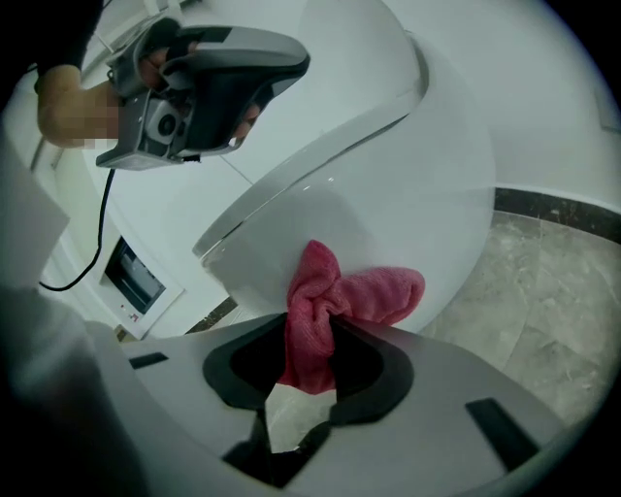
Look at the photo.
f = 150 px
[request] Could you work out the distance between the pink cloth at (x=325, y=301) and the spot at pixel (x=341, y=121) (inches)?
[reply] 43 in
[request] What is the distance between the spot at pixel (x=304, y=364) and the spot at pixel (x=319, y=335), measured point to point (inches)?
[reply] 1 in
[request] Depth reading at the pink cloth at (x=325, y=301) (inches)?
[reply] 4 in
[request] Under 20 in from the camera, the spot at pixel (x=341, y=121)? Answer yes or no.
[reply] no
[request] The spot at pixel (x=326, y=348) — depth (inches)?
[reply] 3 in
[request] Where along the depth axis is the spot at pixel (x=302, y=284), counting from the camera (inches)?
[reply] 4 in
